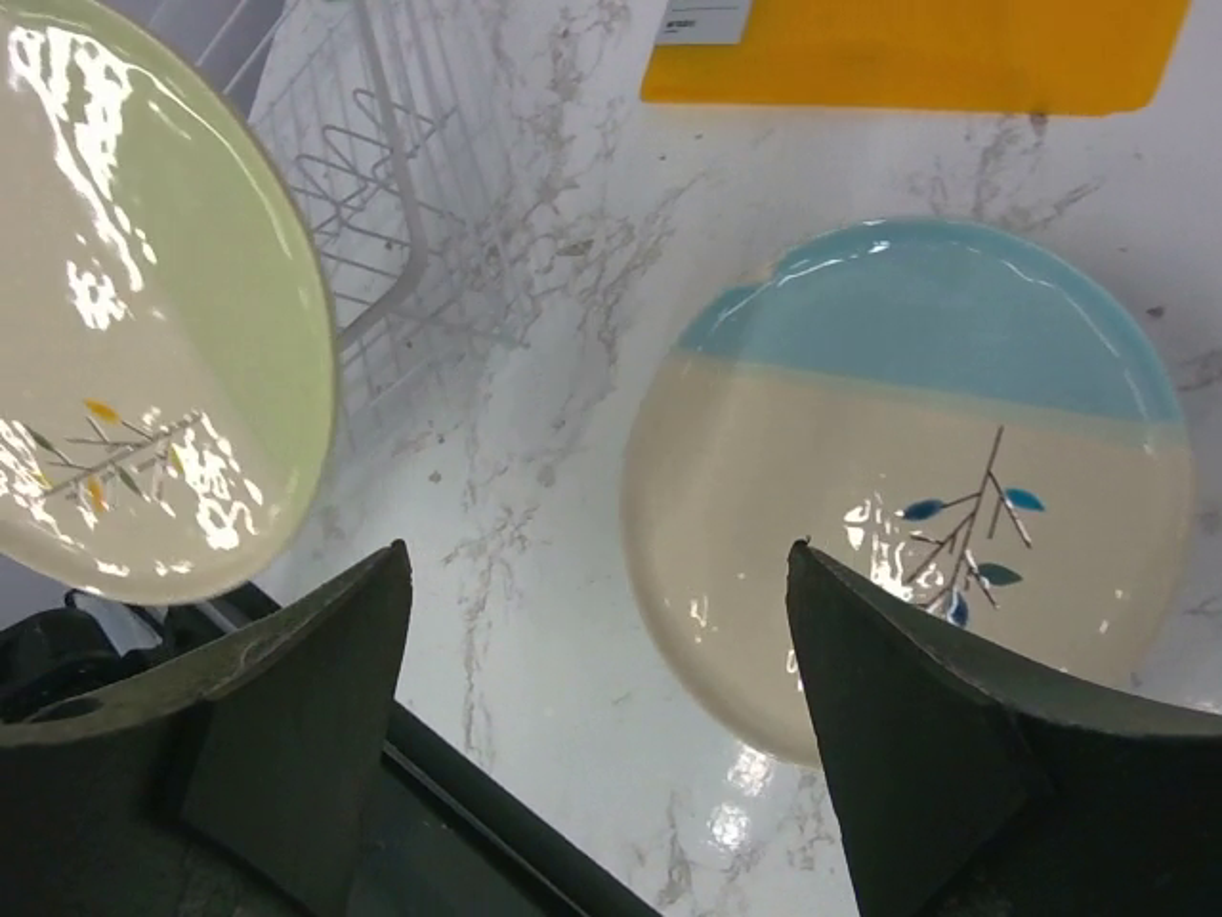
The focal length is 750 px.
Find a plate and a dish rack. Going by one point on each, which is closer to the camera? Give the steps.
Plate: pixel (930, 402), depth: about 26.7 cm
Dish rack: pixel (388, 151), depth: about 56.9 cm
Comparison: 26.7 < 56.9
Closer to the camera: plate
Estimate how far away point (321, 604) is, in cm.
11.0
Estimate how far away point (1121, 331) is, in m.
0.231
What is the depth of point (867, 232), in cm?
29.0
